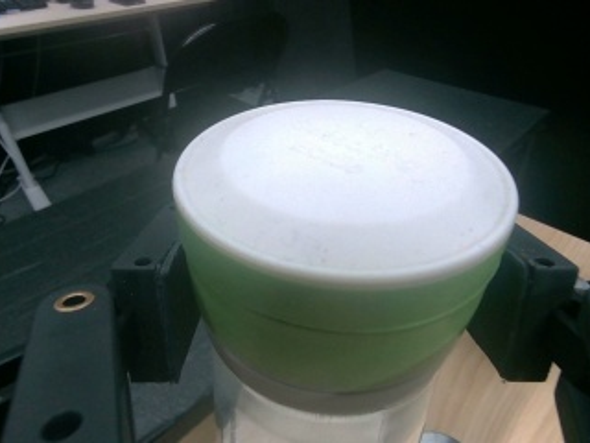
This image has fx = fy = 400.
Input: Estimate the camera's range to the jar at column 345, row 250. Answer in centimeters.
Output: ~6.0 cm
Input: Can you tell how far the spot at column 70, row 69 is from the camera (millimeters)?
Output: ~2129 mm
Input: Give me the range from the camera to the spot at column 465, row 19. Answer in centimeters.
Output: ~88.7 cm
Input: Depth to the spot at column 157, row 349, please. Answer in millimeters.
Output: ~78 mm
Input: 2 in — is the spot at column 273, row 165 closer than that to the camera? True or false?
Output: false
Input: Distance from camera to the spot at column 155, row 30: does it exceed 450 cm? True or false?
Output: false
